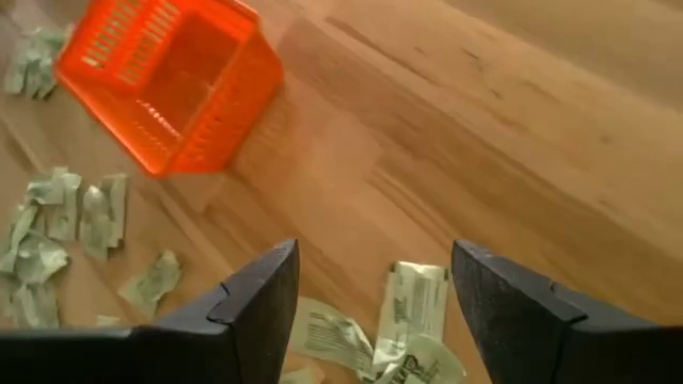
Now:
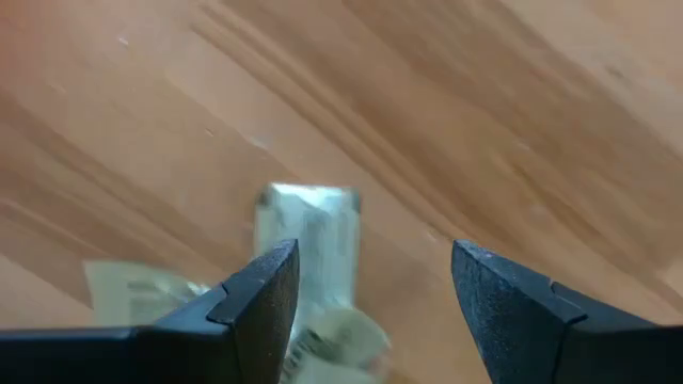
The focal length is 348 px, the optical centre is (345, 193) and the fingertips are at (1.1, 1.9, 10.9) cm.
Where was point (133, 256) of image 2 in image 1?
[318, 296]
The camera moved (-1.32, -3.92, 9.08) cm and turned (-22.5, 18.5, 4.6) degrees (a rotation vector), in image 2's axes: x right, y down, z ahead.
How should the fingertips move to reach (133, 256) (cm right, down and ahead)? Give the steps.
In image 1: (318, 296)
Lens distortion: small
With the camera's turn undone = (318, 296) rotated by (22.5, -18.5, -4.6) degrees = (203, 164)
Parallax in y = 164 - 256 = -92 px
Pixels from centre = 164 - 193 = -29 px
Depth = (focal length · move down - pixels from centre · move ahead) / parallax = (348 · (-3.92) - (-29) · 9.08) / (-92) = (-1364.16 - (-263.32)) / (-92) = -1100.84 / (-92) = 12.0 cm
Right of the camera = (x - centre x) · depth / focal length = (133 - 345) · 12.0 / 348 = -7.3 cm
Down from the camera = (y - centre y) · depth / focal length = (256 - 193) · 12.0 / 348 = 2.2 cm
Offset = (right, down, depth) - fingertips = (-7.3, 2.2, 12.0) - (1.1, 1.9, 10.9) = (-8.4, 0.3, 1.1) cm
Between the fingers? no
